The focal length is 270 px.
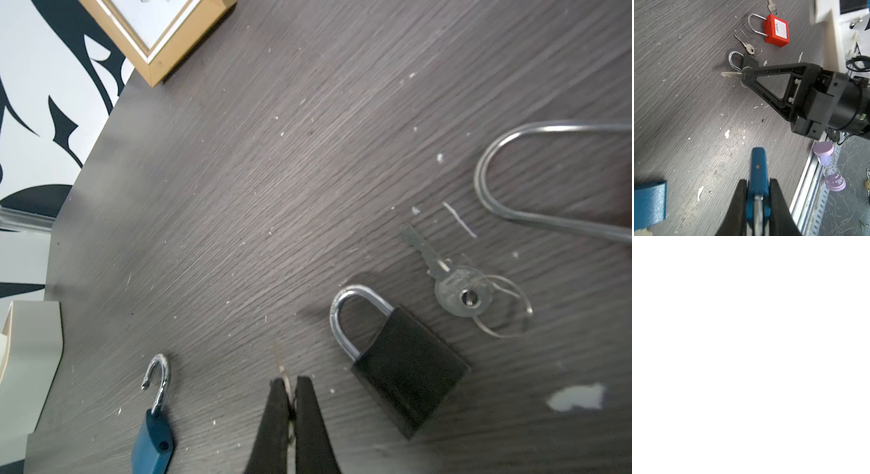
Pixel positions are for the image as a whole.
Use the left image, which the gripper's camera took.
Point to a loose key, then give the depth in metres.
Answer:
[458,291], 0.098 metres

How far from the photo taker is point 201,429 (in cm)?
16.3

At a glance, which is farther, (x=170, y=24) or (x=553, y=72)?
(x=170, y=24)

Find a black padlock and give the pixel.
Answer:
[402,369]

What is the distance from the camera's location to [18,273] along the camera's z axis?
1.805 feet

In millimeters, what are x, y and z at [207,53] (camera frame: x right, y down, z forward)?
(-106, -166, 251)

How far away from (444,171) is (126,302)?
0.308 meters

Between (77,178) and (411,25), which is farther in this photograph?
(77,178)

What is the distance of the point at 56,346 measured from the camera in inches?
14.52

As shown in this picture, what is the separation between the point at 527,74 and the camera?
0.101 meters

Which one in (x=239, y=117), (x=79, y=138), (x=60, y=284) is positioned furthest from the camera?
(x=79, y=138)

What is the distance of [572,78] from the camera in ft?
0.309

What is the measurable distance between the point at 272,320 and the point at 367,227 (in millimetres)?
72

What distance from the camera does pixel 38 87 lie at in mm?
409

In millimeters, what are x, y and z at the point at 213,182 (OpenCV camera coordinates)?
(-83, -41, 207)

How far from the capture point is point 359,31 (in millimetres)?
148

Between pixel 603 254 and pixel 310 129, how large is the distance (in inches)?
5.06

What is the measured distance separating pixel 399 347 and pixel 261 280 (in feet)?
0.286

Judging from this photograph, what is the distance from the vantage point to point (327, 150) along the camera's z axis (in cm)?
14.6
